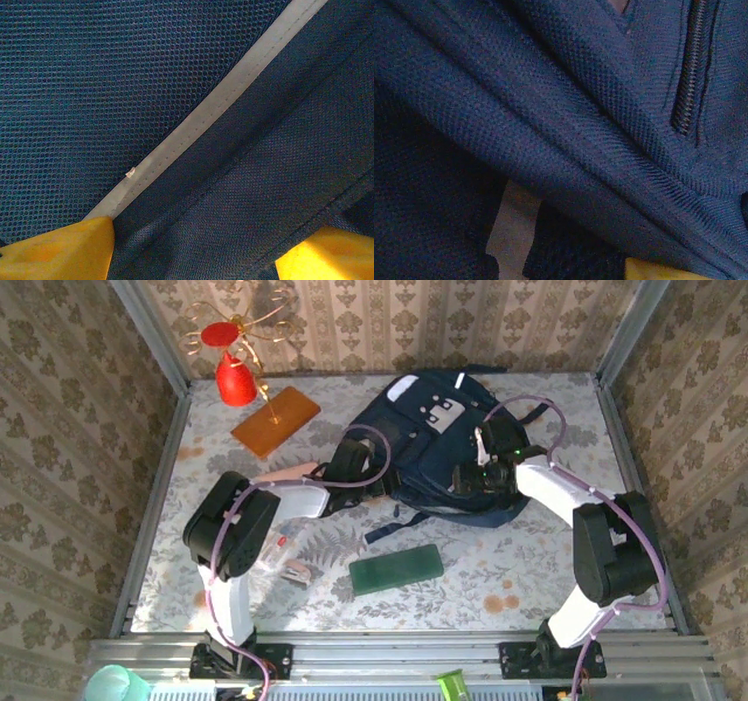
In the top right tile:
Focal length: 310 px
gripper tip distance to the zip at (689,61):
0.106 m
